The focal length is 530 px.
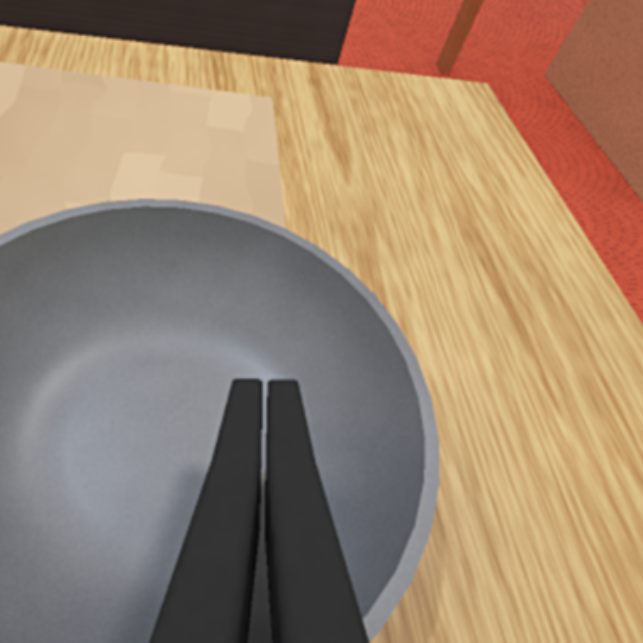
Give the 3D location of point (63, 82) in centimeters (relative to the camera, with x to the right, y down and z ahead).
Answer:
(-10.4, -9.7, 20.3)

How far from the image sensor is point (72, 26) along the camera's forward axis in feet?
1.57

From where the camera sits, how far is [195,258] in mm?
142

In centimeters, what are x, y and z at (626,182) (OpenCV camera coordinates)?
(102.6, -47.5, 192.2)

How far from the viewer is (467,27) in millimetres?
1978

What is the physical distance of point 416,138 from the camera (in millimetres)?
240

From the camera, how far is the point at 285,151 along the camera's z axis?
21.2cm

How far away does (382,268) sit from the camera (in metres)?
0.18

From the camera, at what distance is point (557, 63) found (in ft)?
7.32

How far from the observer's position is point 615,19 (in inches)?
77.48

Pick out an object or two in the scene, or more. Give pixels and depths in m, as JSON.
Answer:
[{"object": "bowl", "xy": [100, 445], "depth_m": 0.119}]

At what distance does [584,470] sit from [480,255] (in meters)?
0.08

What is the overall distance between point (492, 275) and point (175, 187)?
0.382 feet
